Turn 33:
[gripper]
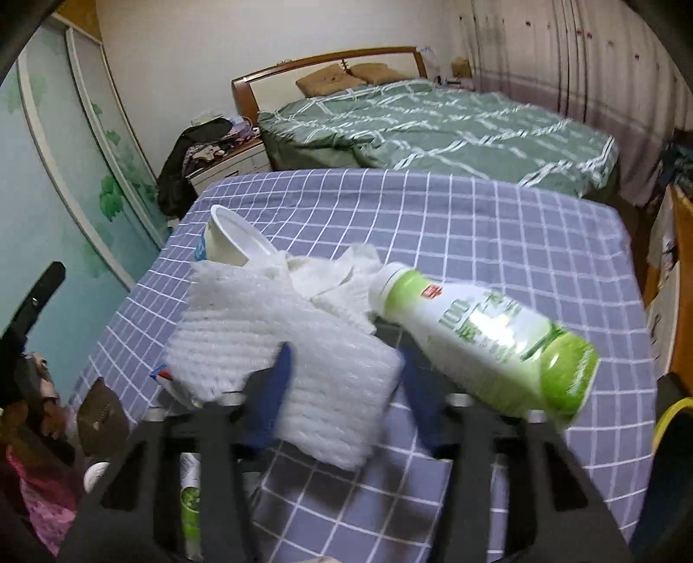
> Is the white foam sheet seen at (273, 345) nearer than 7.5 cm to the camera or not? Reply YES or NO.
NO
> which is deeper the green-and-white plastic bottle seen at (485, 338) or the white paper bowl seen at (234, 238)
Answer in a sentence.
My answer is the white paper bowl.
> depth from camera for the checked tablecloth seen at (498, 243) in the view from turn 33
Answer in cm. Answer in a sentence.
The checked tablecloth seen at (498, 243) in the view from turn 33 sits about 22.4 cm away.
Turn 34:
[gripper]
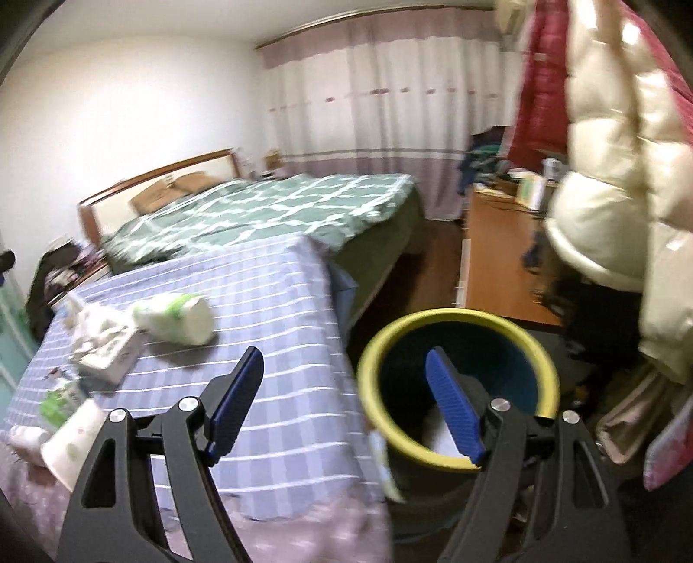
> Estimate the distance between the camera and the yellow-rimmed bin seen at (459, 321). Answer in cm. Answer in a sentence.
Its depth is about 36.3 cm.
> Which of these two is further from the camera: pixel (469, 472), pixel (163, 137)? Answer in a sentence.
Pixel (163, 137) is the more distant one.
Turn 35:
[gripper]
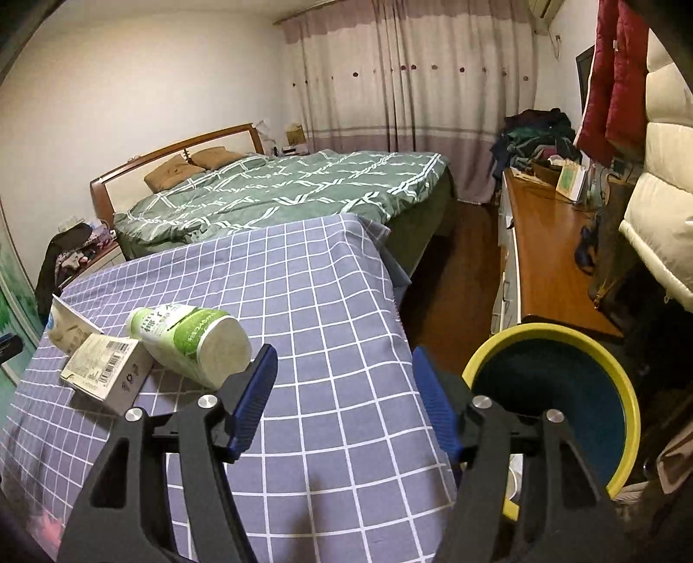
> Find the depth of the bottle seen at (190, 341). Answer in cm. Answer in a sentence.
It's about 15.6 cm away.
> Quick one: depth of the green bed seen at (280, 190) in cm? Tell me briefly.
Around 131.5 cm.
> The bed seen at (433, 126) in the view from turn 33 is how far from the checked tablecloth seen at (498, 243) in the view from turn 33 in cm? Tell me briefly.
Around 106.2 cm, point to point.
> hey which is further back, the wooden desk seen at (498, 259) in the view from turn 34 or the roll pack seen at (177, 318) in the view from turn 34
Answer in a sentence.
My answer is the wooden desk.
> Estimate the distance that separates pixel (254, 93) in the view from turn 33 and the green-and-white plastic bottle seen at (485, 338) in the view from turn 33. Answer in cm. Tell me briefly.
Around 232.1 cm.
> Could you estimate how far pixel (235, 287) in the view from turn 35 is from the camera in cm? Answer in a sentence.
The depth is 30.1 cm.
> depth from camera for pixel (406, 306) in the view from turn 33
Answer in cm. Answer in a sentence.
The camera is 16.0 cm from pixel (406, 306) in the view from turn 33.
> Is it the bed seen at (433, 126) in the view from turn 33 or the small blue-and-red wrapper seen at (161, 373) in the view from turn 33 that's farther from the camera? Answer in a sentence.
It would be the bed.
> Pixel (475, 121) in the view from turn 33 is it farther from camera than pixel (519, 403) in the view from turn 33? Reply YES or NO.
YES
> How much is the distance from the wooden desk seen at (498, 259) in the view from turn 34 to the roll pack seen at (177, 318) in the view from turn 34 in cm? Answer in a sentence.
I'd say 85.9 cm.
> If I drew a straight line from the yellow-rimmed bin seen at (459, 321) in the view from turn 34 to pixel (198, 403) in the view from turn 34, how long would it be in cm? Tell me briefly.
approx 36.5 cm
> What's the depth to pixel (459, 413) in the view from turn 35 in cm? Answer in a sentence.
Its depth is about 7.0 cm.
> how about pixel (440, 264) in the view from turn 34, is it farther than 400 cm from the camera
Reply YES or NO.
NO
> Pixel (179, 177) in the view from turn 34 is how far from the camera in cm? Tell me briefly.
About 216.2 cm.
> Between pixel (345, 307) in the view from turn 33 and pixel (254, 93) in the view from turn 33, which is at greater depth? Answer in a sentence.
That's pixel (254, 93) in the view from turn 33.
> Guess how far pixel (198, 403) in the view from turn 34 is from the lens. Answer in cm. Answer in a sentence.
The depth is 6.9 cm.
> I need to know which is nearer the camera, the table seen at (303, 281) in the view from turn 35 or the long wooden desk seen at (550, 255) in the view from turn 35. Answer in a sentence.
The table is the nearer one.
